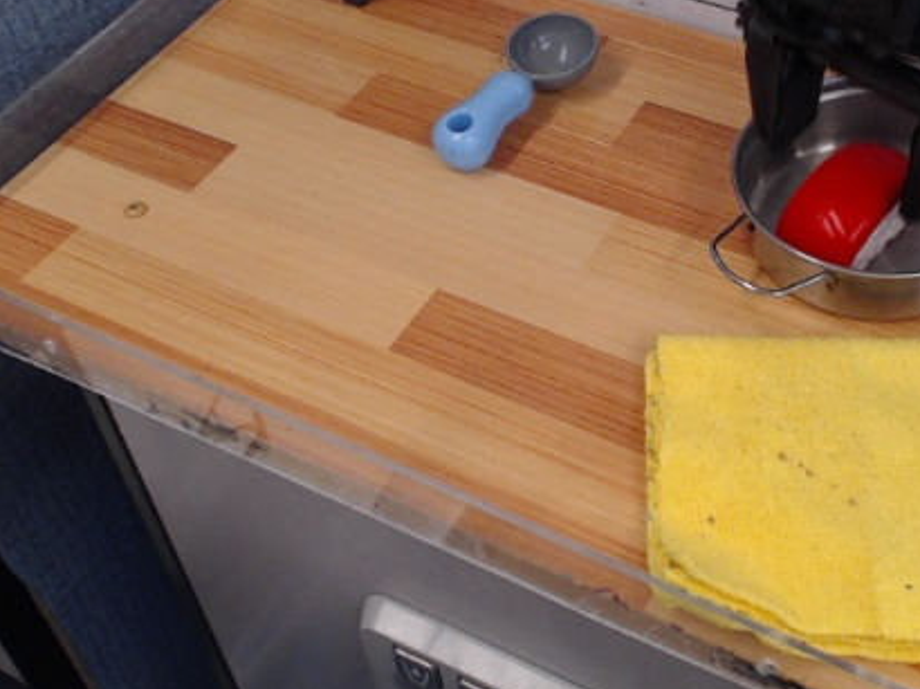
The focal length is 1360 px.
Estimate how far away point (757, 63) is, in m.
0.443
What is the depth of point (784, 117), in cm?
46.0
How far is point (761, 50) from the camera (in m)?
0.438
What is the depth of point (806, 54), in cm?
44.0
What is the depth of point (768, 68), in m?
0.441
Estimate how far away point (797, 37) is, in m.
0.436
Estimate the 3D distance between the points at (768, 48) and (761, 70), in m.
0.010
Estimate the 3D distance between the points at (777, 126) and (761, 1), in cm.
4.3
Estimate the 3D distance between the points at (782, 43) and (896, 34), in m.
0.043
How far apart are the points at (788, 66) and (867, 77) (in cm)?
2.7
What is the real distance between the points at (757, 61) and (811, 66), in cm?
2.4
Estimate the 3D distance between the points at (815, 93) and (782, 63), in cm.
3.8
